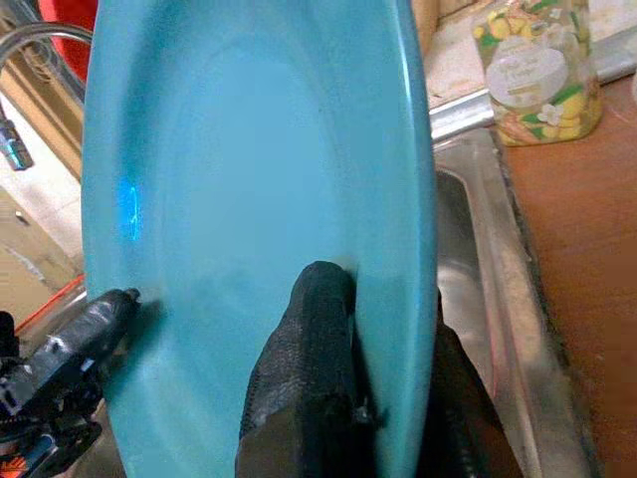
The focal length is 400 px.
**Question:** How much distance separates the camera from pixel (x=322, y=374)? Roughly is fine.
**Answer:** 60 millimeters

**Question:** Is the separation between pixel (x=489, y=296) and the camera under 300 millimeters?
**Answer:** yes

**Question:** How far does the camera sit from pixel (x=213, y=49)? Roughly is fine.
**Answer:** 142 millimeters

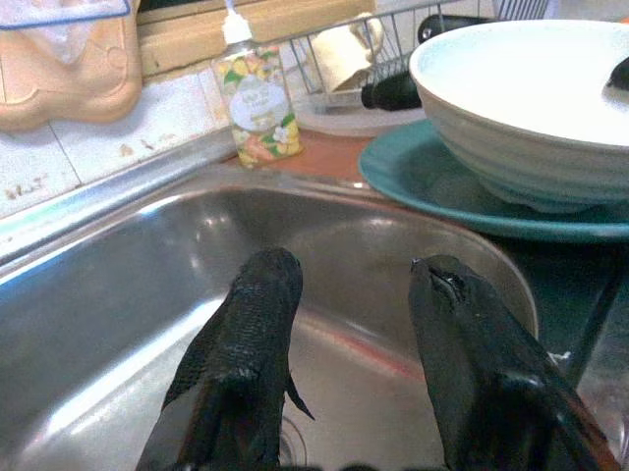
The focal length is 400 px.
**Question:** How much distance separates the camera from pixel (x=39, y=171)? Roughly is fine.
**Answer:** 418 millimeters

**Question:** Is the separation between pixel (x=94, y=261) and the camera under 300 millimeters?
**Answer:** no

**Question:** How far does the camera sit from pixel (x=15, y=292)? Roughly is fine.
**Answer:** 342 millimeters

